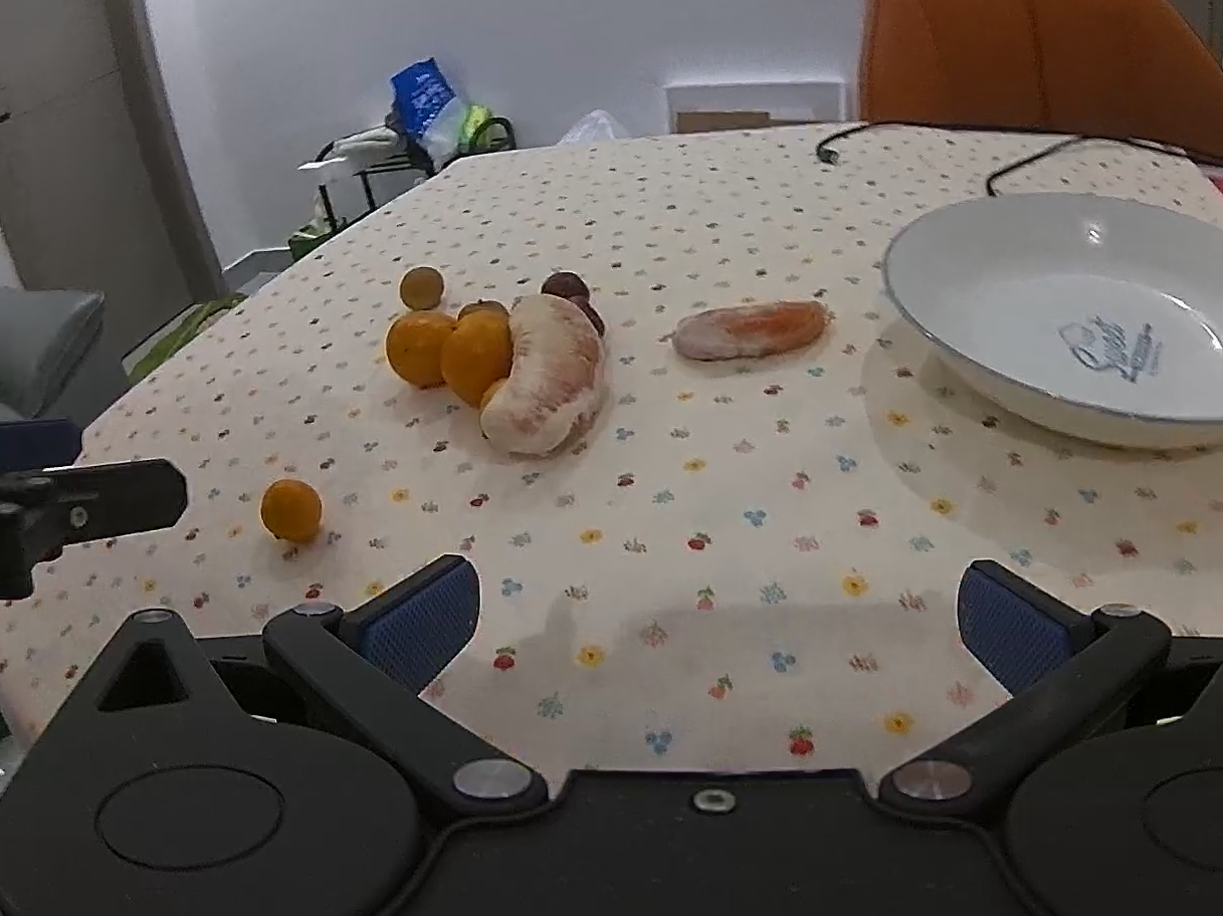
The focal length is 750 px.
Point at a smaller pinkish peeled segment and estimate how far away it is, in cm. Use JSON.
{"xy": [752, 328], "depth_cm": 32.8}
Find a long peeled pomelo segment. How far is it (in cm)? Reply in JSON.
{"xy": [548, 383], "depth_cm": 29.1}
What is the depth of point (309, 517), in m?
0.257
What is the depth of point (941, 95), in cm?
67.6
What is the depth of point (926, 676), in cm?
19.2
